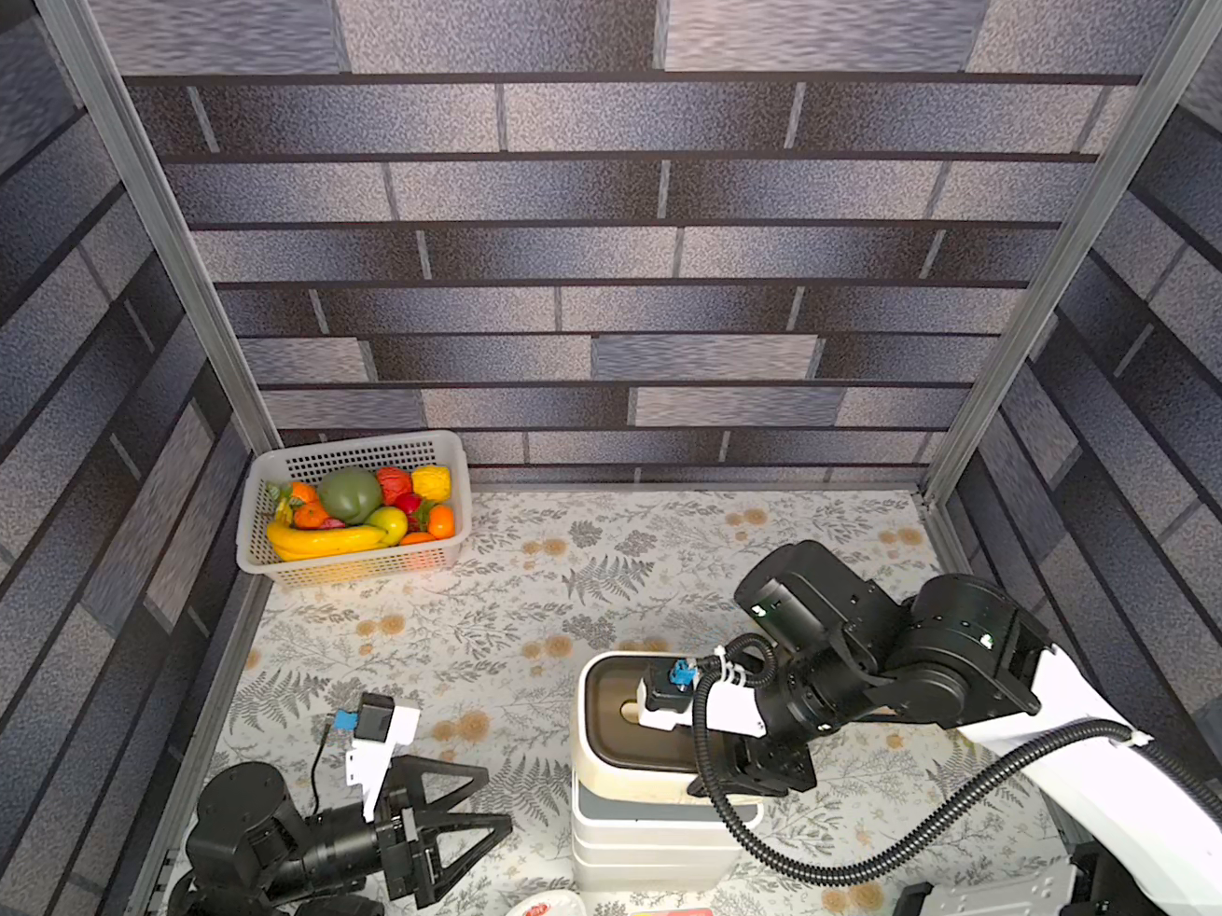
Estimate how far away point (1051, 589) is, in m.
0.967
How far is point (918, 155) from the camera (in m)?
0.848
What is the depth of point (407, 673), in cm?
99.9
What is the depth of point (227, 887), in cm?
47.0
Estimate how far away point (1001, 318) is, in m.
1.018
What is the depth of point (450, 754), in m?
0.920
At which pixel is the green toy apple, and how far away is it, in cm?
(393, 520), 106.8 cm
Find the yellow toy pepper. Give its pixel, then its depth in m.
(432, 482), 1.166 m
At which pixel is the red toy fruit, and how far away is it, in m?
(395, 482), 1.152 m
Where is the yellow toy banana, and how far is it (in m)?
(285, 542), 1.068 m
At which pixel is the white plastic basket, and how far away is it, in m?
(350, 508), 1.089 m
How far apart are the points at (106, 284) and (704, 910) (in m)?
1.020
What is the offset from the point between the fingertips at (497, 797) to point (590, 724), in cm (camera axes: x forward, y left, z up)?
-1.4, -8.0, 6.6
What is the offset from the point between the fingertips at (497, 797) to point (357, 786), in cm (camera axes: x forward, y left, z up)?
-4.1, 10.8, 2.3
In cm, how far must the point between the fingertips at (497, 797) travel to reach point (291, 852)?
16.6
